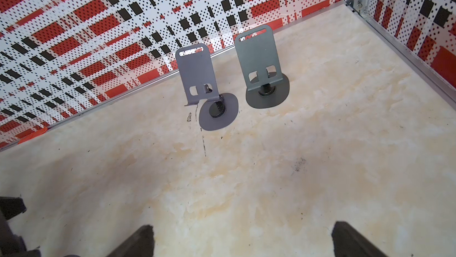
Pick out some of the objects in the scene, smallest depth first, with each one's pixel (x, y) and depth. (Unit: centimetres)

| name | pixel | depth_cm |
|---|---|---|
| purple-gray metal phone stand | [194, 61] | 28.8 |
| purple-gray metal phone stand | [267, 87] | 34.3 |

